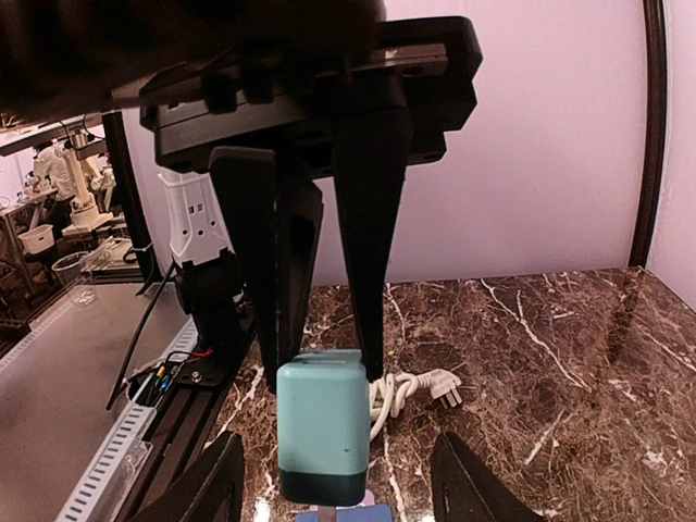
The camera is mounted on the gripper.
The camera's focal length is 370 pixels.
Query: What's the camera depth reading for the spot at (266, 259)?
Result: It's roughly 10 cm from the lens.
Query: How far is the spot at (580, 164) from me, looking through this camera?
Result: It's about 55 cm away.
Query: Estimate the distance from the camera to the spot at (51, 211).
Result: It's about 268 cm away.
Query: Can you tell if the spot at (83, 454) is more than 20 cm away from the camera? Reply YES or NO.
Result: YES
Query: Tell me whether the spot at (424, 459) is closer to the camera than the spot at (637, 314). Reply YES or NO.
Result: YES
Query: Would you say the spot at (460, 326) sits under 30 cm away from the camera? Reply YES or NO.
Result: NO
